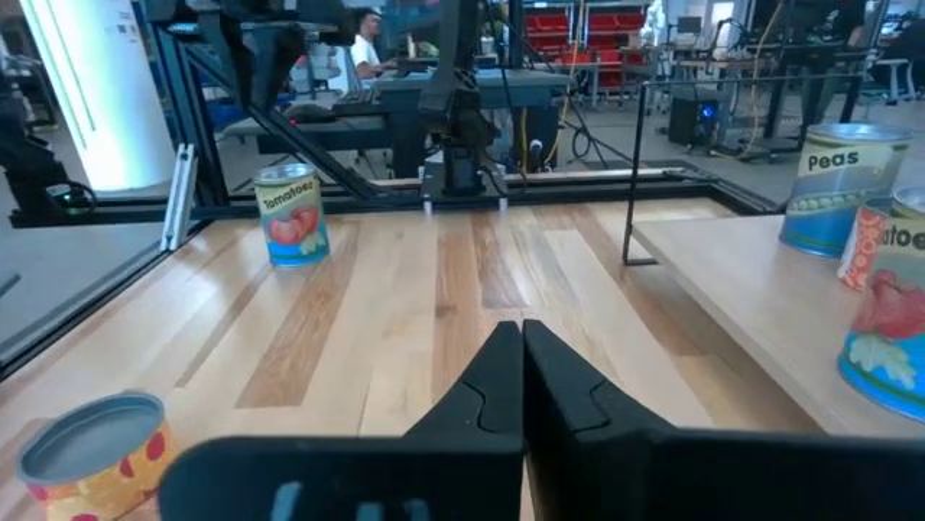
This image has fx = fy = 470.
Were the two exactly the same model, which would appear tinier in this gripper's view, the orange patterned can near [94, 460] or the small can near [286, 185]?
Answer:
The small can.
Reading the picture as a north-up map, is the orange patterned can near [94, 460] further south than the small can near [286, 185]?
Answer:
Yes.
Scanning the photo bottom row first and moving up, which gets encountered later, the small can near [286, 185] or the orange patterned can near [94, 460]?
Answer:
The small can.
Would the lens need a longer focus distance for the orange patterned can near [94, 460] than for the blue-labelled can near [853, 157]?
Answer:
No.
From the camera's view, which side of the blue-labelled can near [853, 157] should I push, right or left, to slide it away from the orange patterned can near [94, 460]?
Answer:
Left.
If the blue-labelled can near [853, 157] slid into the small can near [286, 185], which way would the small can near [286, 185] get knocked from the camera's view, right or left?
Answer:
Left.
